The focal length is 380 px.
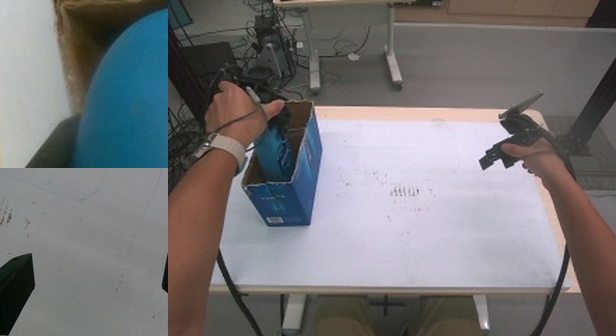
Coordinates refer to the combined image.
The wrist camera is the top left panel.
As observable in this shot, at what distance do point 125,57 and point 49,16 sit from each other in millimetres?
244

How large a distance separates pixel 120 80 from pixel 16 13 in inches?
10.28

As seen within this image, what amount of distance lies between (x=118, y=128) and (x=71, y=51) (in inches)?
3.04

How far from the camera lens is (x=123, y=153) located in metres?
0.073

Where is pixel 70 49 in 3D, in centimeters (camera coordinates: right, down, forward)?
(-0.4, -1.3, 14.8)

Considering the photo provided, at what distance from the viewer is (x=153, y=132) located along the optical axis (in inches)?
2.82

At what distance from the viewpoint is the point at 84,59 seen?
16.0 centimetres

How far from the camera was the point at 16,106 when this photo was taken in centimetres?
33.4

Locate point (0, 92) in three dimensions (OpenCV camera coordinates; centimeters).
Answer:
(-6.7, 0.8, 33.6)

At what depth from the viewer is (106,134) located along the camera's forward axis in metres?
0.078

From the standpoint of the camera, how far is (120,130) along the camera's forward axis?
0.076 m

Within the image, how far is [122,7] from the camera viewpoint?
0.485ft

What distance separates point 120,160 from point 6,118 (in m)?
0.274

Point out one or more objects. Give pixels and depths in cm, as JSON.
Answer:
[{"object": "open blue-sided cardboard box", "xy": [84, 18], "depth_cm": 15.9}]

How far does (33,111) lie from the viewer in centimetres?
33.0

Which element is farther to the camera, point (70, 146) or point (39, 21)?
point (39, 21)
